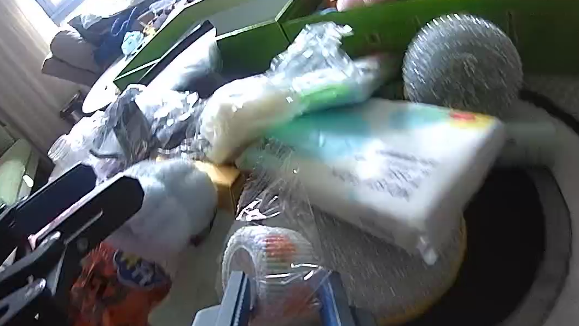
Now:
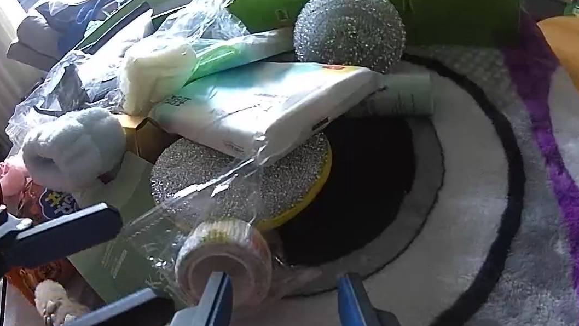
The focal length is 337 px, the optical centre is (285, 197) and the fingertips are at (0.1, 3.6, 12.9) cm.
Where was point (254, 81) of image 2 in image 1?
[369, 129]
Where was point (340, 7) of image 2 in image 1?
[461, 43]
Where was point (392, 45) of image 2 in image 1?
[511, 85]
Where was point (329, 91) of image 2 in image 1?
[475, 157]
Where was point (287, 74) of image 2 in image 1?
[410, 123]
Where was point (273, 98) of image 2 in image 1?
[413, 163]
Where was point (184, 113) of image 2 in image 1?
[291, 169]
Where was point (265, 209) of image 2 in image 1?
[413, 296]
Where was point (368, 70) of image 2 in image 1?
[499, 123]
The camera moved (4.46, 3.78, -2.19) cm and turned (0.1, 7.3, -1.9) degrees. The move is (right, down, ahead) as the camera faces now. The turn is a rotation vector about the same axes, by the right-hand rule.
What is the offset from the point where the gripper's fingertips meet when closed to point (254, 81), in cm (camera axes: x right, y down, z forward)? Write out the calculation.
Match in image 1: (369, 129)
Lens distortion: small
Corrected for the turn = (369, 129) rotated by (-0.1, -7.3, 1.9) degrees = (327, 133)
Shift in x = 327 - 254 = 73 px
Pixels from centre = 327 - 285 = 42 px
Depth = (focal length · move right - pixels from centre · move ahead) / shift = (337 · 4.46 - 42 · (-2.19)) / 73 = (1503.02 - (-91.98)) / 73 = 1595 / 73 = 21.8 cm
Right of the camera ≈ -2.1 cm
Down from the camera ≈ -7.8 cm
From the fingertips = (right, down, depth) - fingertips = (-2.1, -7.8, 21.8) - (0.1, 3.6, 12.9) = (-2.2, -11.4, 8.9) cm
Between the fingers? no
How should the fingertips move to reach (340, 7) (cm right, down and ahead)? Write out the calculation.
Match in image 1: (461, 43)
Lens distortion: too large to triangulate
Estimated depth ≈ 18.6 cm
Right of the camera ≈ 3.4 cm
Down from the camera ≈ -11.9 cm
From the fingertips = (right, down, depth) - fingertips = (3.4, -11.9, 18.6) - (0.1, 3.6, 12.9) = (3.3, -15.5, 5.7) cm
Between the fingers? no
